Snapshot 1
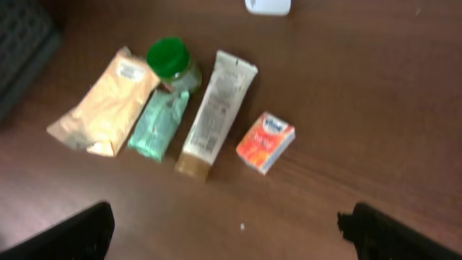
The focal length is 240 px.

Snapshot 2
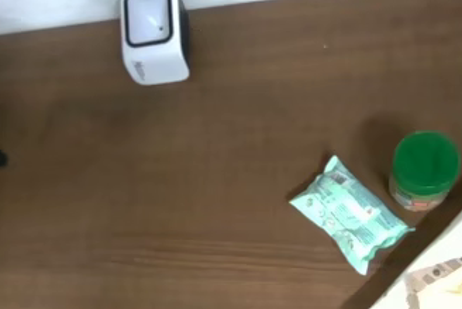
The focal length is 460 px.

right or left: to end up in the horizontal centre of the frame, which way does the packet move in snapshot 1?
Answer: Right
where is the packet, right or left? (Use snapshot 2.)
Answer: Right
